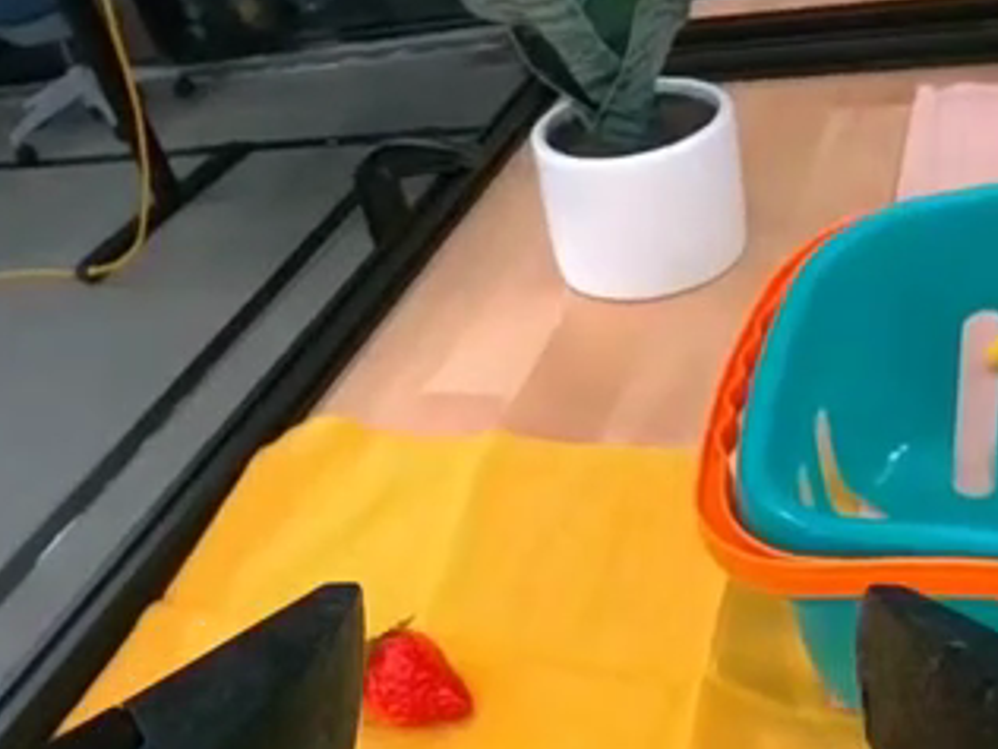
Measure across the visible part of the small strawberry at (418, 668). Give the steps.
Actual size ≈ 2.8 cm
Endpoints: (418, 633), (418, 725)
Size in pixels = 725 − 633 = 92 px
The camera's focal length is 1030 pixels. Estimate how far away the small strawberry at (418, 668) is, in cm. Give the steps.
Depth = focal length × actual size / size in pixels = 1030 × 2.8 / 92 = 31.3 cm
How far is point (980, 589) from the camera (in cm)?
20.1
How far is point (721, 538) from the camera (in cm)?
23.7
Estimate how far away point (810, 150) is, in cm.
56.8
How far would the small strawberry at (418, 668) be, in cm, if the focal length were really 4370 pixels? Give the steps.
Depth = focal length × actual size / size in pixels = 4370 × 2.8 / 92 = 133.0 cm
